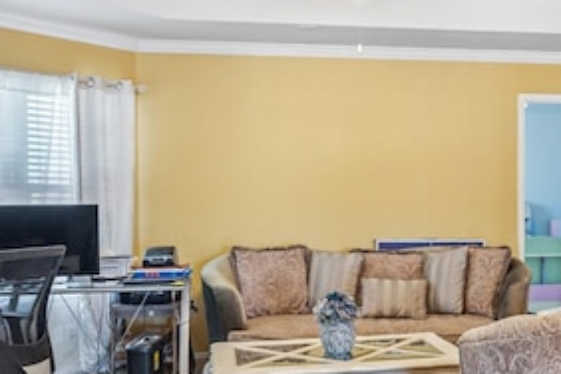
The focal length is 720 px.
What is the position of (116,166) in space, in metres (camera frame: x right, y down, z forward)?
(-1.18, -0.13, 5.62)

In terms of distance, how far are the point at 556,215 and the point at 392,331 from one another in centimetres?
567

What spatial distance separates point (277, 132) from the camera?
19.3 feet

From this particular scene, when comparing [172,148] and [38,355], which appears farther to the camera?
[172,148]

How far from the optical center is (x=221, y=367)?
11.1 ft

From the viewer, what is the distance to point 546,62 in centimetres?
598

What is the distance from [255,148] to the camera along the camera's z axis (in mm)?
5883

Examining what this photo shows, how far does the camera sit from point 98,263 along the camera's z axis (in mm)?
4917

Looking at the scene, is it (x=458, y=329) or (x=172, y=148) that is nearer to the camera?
(x=458, y=329)

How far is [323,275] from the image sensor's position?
530 centimetres

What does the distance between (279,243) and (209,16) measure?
176 centimetres

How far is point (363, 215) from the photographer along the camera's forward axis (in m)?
5.87

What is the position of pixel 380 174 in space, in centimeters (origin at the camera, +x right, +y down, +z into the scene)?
(82, -10, 589)

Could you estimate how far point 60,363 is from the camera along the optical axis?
5222 mm

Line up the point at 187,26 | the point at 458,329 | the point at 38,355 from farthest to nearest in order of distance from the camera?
the point at 187,26 → the point at 458,329 → the point at 38,355

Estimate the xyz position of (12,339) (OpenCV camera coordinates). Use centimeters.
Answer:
(-119, 69, 339)

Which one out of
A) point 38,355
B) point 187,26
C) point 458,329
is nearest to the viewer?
point 38,355

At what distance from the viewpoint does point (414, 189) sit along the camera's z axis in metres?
5.89

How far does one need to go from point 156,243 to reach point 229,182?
0.75m

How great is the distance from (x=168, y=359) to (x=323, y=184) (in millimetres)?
1812

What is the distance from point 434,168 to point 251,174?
148 centimetres

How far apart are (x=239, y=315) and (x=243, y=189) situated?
1414 mm

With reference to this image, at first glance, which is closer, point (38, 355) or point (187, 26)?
point (38, 355)
